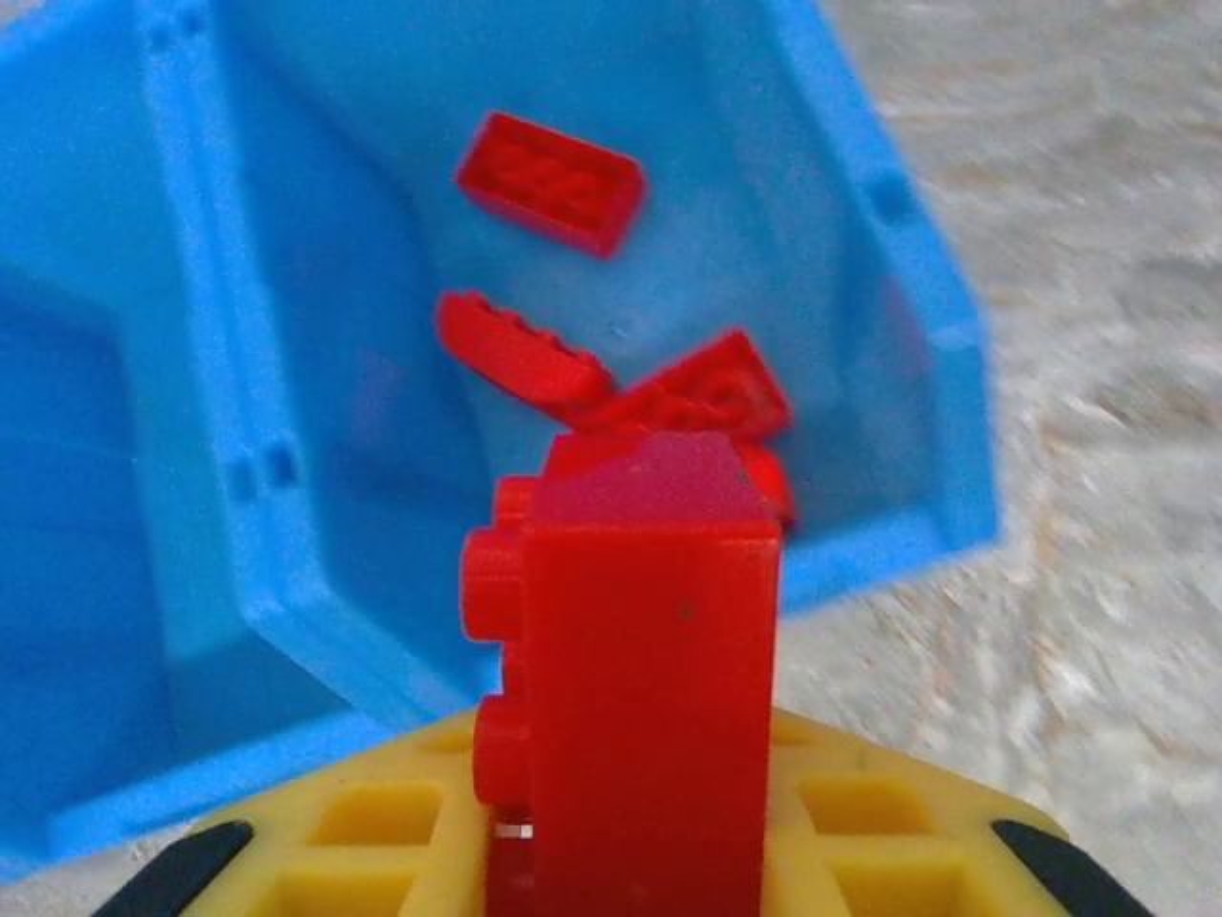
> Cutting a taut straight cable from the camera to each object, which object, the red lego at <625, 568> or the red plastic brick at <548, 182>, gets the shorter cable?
The red lego
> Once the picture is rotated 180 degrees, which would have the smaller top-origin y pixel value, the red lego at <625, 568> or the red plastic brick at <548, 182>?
The red lego
